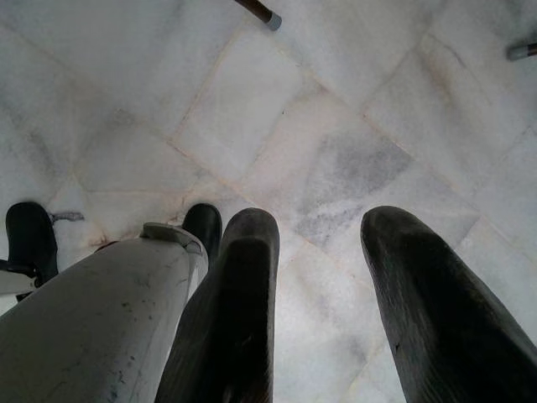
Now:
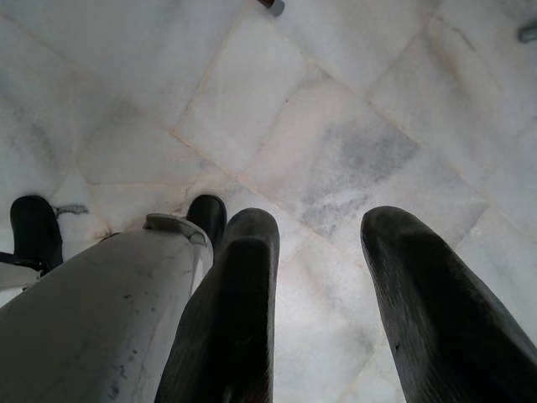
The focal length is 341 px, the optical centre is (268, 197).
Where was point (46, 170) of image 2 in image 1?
[43, 176]
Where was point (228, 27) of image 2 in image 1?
[227, 39]
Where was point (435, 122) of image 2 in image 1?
[427, 136]
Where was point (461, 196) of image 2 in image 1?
[452, 207]
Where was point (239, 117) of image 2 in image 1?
[236, 128]
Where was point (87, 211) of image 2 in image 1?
[83, 219]
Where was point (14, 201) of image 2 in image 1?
[10, 208]
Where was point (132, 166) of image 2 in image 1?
[128, 174]
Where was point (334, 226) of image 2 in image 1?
[328, 236]
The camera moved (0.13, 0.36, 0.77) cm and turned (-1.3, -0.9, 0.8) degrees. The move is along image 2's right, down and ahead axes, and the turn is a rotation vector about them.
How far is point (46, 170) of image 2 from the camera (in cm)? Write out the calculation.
In image 1: (43, 176)
Lens distortion: small
Without the rotation = (43, 176) rotated by (1.3, 0.9, -0.8) degrees = (50, 172)
Parallax in x = 50 - 46 = 4 px, too small to triangulate
Depth ~ 59.2 cm
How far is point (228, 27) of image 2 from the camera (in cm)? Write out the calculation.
In image 1: (227, 39)
Lens distortion: small
Without the rotation = (227, 39) rotated by (1.3, 0.9, -0.8) degrees = (230, 30)
Parallax in y = 30 - 27 = 3 px, too small to triangulate
Depth ~ 59.3 cm
